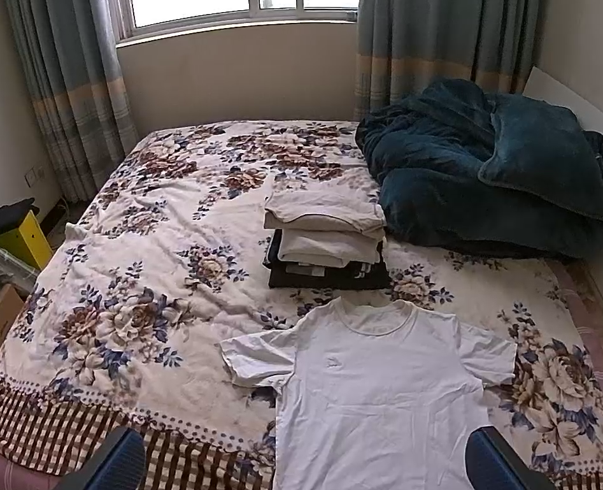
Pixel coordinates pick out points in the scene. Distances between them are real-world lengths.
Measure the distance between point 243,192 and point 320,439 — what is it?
79.2 cm

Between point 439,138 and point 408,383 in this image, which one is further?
point 439,138

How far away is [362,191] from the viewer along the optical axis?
3.841ft

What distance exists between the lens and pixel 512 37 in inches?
57.33

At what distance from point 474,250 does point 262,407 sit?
67.5 cm

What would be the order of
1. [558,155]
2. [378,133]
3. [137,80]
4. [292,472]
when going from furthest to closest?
[137,80] → [378,133] → [558,155] → [292,472]

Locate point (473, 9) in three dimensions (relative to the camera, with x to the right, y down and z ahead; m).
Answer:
(0.753, -1.116, 1.415)

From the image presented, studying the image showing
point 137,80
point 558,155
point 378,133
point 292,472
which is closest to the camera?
point 292,472

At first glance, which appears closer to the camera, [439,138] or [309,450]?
[309,450]

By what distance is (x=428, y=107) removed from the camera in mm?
1070

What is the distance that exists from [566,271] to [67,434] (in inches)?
52.64

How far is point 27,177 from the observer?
6.458ft

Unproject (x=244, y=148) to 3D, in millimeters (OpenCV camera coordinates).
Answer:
(-211, -370, 1435)

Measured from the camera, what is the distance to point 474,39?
150.3cm

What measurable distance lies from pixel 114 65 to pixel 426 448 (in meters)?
2.11

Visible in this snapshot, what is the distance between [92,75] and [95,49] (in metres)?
0.14

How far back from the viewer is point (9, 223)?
1.43 metres

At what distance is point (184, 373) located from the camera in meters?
0.70

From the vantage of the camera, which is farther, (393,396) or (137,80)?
(137,80)

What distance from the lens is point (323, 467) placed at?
21.92 inches

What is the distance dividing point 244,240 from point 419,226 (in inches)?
17.56

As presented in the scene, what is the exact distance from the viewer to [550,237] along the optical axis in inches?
33.94

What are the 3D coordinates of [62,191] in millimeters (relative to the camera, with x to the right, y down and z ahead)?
(-1571, -421, 2228)
